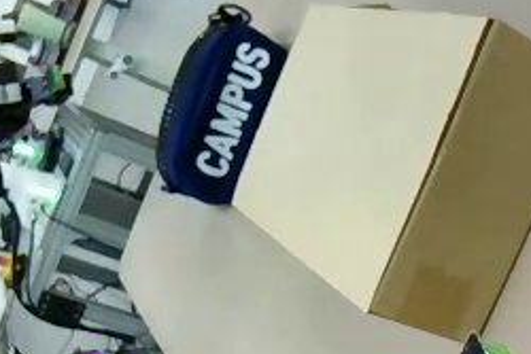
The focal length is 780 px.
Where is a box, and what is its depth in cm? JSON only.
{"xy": [410, 143], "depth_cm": 44.5}
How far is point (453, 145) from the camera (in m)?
0.427
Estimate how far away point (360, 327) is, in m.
0.572
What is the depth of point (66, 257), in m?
2.560
